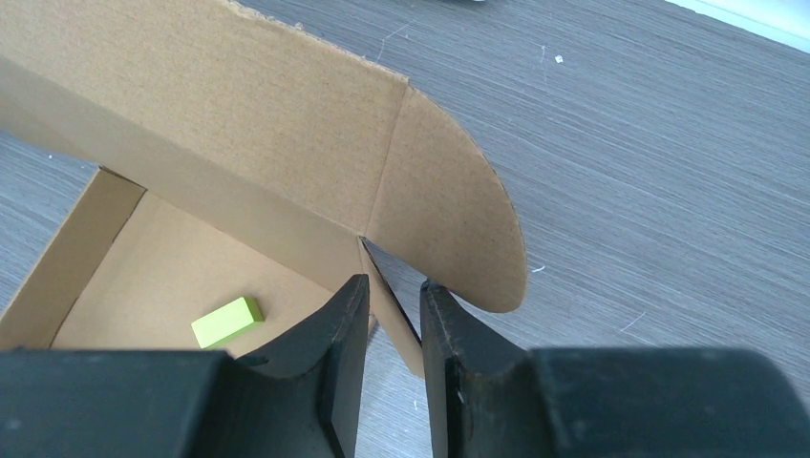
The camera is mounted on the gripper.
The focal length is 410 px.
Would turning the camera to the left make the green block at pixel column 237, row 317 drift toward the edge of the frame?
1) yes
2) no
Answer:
2
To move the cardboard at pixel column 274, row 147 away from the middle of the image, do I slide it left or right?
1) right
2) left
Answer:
2
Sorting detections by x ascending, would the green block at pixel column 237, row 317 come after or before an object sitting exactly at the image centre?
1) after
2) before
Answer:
2
